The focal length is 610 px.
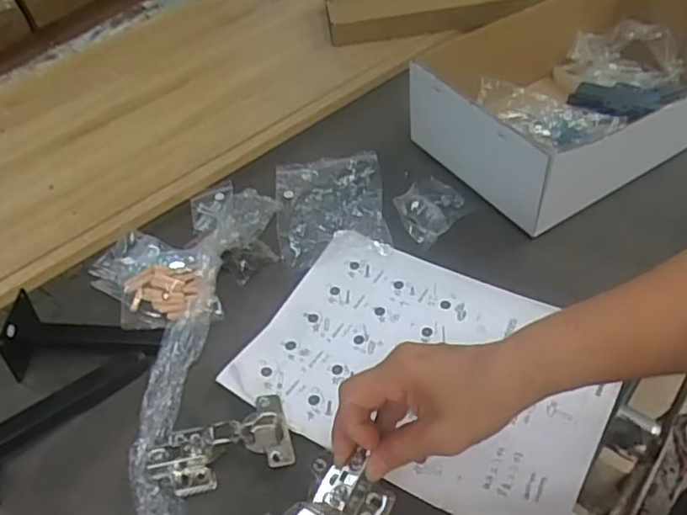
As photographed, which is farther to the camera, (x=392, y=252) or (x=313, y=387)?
(x=392, y=252)

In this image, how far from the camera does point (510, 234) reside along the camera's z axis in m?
0.617

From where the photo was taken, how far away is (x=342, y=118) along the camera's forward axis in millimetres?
760

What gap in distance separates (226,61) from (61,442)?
545mm

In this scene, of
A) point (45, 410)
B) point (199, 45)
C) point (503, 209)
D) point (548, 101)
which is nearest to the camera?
point (45, 410)

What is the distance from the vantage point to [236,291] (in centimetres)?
59.3

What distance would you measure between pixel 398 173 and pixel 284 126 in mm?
161

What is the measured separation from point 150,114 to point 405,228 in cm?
39.3

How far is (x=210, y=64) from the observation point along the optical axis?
33.23 inches

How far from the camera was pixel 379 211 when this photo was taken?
2.070 ft

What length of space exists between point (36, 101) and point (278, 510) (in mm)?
663

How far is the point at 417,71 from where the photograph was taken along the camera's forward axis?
2.100 ft

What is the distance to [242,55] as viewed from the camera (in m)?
0.844

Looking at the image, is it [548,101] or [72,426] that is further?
[548,101]

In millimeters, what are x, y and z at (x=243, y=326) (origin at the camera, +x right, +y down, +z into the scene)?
(-94, 65, 576)

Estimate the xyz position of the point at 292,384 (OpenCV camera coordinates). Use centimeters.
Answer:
(-4.3, 10.7, 51.6)

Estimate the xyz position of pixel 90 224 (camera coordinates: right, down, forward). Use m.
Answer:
(-0.275, -0.036, 0.664)

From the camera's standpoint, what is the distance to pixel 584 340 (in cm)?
35.5

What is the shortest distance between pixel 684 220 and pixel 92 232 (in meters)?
0.624

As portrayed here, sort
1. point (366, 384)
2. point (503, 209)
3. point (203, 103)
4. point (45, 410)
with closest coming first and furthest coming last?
1. point (366, 384)
2. point (45, 410)
3. point (503, 209)
4. point (203, 103)

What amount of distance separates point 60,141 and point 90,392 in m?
0.388

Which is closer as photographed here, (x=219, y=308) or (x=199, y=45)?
(x=219, y=308)

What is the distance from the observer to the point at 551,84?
0.795 metres
